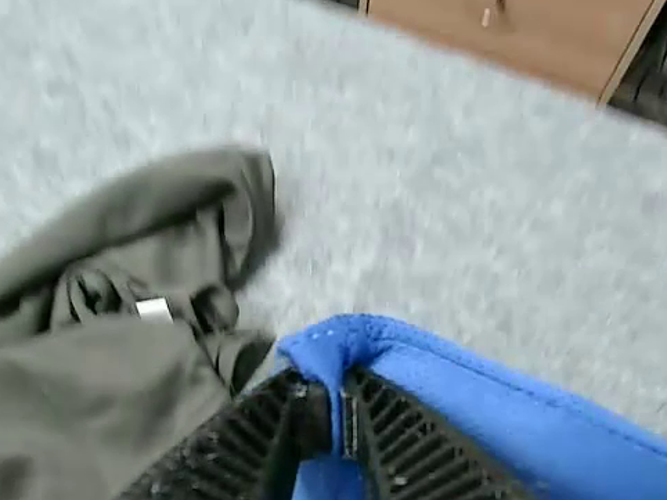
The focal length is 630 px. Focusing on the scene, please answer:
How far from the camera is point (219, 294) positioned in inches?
15.20

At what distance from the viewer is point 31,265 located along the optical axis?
1.302ft

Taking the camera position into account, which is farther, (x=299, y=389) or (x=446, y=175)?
(x=446, y=175)

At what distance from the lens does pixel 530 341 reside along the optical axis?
0.37 m

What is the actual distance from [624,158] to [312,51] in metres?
0.26

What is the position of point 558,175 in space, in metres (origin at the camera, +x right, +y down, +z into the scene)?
(0.161, -0.054, 0.448)

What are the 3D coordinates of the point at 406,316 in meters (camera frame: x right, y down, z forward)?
(0.045, 0.041, 0.384)

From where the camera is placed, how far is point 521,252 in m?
0.41

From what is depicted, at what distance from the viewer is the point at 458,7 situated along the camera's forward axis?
42.03 inches

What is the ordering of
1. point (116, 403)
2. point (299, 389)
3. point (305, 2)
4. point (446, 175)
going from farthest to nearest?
point (305, 2), point (446, 175), point (116, 403), point (299, 389)

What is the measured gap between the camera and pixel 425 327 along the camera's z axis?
379 millimetres

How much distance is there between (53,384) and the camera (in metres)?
0.35

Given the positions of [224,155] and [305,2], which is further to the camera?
[305,2]

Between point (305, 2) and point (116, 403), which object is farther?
point (305, 2)

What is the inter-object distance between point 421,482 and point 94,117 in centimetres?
45.7

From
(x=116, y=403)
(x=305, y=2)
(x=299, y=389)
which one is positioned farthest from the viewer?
(x=305, y=2)

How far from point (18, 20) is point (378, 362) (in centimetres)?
54.5

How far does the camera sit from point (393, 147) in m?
0.47

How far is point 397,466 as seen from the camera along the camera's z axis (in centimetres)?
9.7

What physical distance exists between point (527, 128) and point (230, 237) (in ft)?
0.79

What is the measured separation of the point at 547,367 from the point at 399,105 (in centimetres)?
23.2

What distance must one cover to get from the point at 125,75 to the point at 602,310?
1.299ft

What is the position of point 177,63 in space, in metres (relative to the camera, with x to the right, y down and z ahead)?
(-0.125, -0.150, 0.519)
